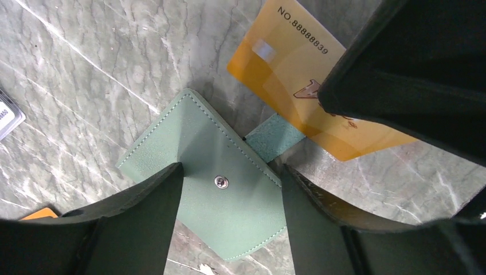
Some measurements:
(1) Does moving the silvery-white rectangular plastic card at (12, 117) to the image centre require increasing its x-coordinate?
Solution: yes
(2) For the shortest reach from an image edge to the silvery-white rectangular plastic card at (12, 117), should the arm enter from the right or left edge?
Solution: left
